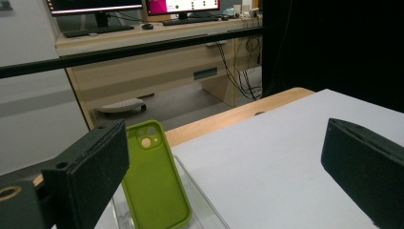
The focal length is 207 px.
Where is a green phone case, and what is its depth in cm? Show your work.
Location: (155, 181)
Edges: (123, 187), (176, 169)
Span in pixels = √((176 - 123)² + (187 - 169)²) = 56 px
Real span ≈ 7.5 cm
Distance from the camera = focal length · real span / span in pixels = 207 · 7.5 / 56 = 27.7 cm
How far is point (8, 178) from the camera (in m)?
1.20
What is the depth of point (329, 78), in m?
1.21
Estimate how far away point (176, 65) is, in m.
1.50
